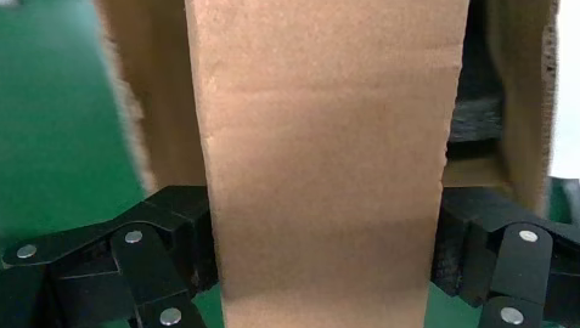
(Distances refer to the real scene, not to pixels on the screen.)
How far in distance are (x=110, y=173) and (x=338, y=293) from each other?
1.122 metres

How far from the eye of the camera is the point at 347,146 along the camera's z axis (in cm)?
12.1

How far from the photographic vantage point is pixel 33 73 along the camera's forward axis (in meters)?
1.071

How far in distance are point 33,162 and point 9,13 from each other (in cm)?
35.1

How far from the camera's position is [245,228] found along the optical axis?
0.432ft

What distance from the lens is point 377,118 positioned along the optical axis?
11.8cm

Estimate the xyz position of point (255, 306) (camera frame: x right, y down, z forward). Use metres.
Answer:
(-0.009, 0.039, 0.145)

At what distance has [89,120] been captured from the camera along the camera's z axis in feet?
3.656

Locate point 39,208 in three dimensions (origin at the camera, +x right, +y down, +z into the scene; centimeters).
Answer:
(-60.7, 10.7, 127.1)

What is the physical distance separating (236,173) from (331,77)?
0.032 m

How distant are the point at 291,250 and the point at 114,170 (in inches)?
43.90

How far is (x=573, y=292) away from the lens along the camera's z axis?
11.7cm

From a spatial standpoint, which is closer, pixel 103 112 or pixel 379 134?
pixel 379 134

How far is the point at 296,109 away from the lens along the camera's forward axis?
116 mm

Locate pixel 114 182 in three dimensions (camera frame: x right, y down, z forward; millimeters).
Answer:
(-399, 42, 1198)

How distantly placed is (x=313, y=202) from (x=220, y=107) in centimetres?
3.3

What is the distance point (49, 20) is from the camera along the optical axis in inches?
39.29

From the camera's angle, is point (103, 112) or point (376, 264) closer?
point (376, 264)

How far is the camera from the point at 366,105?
0.380ft
